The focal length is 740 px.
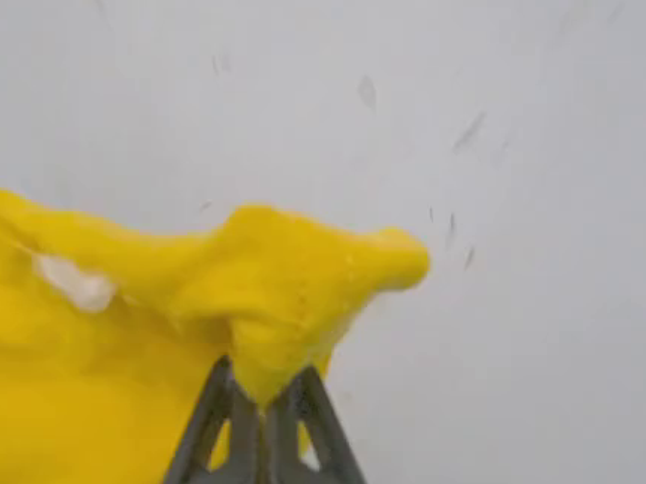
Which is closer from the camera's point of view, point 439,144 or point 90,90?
point 439,144

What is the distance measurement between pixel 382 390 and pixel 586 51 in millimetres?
256

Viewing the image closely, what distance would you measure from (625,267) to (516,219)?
6.2cm

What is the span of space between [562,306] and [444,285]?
69mm

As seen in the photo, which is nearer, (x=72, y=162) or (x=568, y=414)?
(x=568, y=414)

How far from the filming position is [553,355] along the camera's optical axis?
1.465 ft

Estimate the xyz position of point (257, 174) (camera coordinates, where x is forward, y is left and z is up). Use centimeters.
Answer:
(48.5, 4.4, 4.4)

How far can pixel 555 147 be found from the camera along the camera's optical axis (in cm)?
39.7

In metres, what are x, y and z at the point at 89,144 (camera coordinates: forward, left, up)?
(0.541, 0.174, 0.072)

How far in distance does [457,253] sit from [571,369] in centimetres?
9.6

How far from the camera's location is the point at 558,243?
0.42 metres

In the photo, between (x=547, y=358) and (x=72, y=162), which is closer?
(x=547, y=358)

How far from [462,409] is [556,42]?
0.24 m

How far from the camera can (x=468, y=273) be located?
44.8 centimetres

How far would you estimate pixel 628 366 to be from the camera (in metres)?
0.43

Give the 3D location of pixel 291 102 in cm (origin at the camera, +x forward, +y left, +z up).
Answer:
(45.2, 2.0, 8.4)

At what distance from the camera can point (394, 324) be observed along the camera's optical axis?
0.49 metres

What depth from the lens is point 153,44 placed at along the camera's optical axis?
1.567ft

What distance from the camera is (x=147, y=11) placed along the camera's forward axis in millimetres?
469

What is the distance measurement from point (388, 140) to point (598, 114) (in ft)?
0.37

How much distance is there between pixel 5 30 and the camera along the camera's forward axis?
20.94 inches
